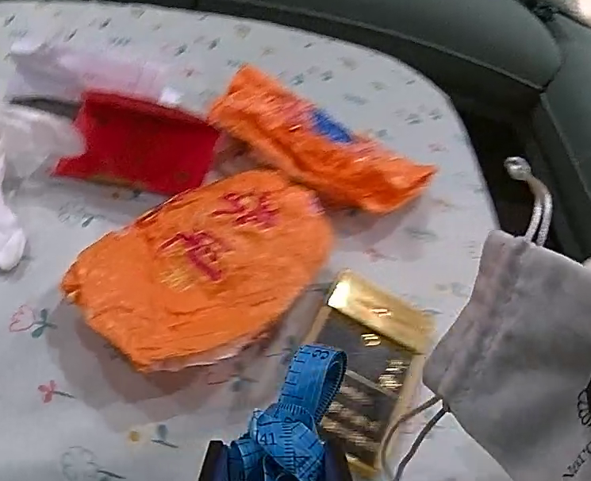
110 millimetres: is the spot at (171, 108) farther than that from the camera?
yes
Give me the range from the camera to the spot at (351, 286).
Looks like 25.0 centimetres.
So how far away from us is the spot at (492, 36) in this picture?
Around 82.5 centimetres.
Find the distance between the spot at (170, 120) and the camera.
The depth is 27.6 centimetres.
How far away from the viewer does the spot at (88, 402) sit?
The spot at (88, 402) sits about 19.0 centimetres away.
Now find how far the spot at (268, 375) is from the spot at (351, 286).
Best guess: 6.4 centimetres.
